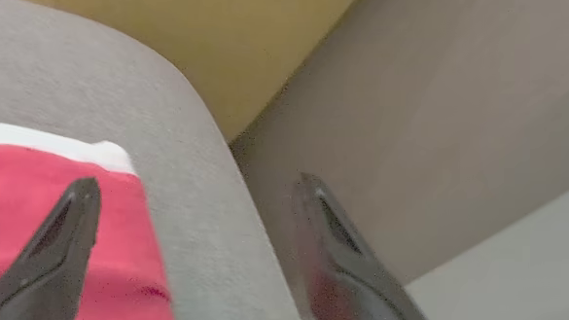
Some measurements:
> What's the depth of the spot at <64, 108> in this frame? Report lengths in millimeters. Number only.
240
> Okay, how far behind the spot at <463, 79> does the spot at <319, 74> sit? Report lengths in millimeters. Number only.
116
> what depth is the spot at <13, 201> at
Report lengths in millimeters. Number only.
185
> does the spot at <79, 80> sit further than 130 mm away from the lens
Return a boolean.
true
